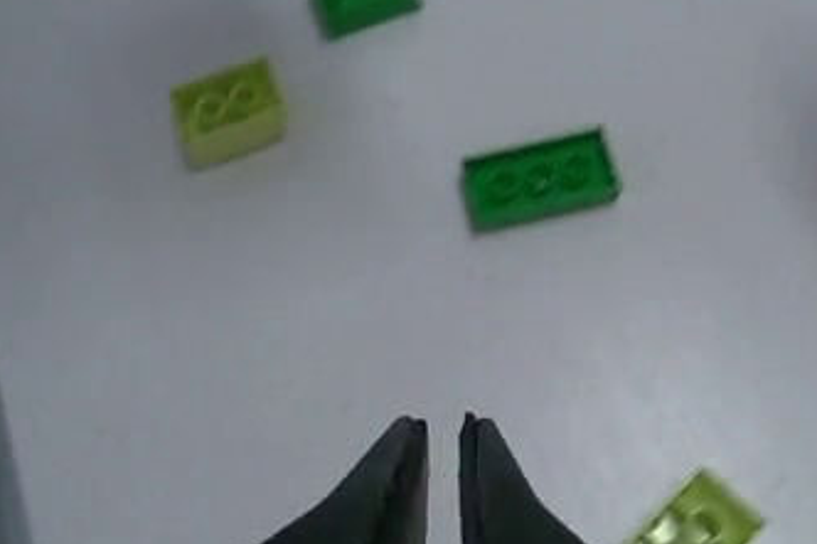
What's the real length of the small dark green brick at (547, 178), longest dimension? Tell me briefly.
6.3 centimeters end to end.

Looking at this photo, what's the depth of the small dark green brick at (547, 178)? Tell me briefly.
The small dark green brick at (547, 178) sits about 41.6 centimeters away.

